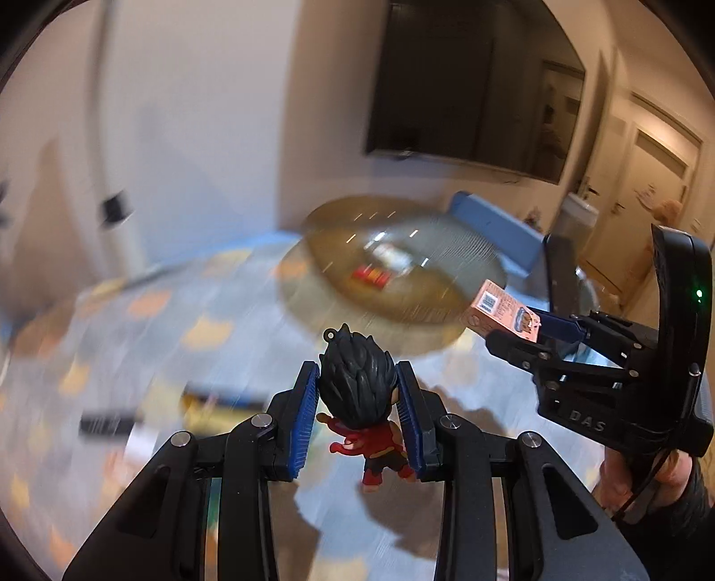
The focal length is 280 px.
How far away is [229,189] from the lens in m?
0.359

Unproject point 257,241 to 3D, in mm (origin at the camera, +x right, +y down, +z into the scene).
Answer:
(-160, -94, 426)

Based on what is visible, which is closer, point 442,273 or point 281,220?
point 442,273

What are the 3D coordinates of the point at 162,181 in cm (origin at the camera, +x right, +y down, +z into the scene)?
(-26.5, -16.1, 28.6)

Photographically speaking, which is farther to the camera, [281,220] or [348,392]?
[281,220]

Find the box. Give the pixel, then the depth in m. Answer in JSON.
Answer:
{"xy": [501, 309], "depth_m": 0.169}

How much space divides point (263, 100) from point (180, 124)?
4.73 inches

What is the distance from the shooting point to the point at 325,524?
150 millimetres

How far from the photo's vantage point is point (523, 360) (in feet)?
0.448

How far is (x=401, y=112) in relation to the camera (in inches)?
12.65

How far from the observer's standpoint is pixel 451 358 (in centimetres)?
28.6

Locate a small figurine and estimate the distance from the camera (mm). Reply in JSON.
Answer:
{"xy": [362, 402], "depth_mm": 101}

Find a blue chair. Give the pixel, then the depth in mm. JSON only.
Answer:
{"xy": [496, 228], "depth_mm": 535}

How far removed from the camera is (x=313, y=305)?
0.319m

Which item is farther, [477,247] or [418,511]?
[477,247]

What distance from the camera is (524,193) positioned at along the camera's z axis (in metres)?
0.904

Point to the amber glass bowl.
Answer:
(340, 277)

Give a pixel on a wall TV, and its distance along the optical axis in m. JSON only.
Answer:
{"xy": [469, 90], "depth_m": 0.343}

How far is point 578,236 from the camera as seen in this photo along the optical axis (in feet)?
1.121

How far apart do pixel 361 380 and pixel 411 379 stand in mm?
20

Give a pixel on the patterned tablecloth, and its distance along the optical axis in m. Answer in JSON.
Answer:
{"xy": [201, 322], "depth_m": 0.266}

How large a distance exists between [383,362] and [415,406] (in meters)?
0.029

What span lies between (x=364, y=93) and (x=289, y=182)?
0.201m
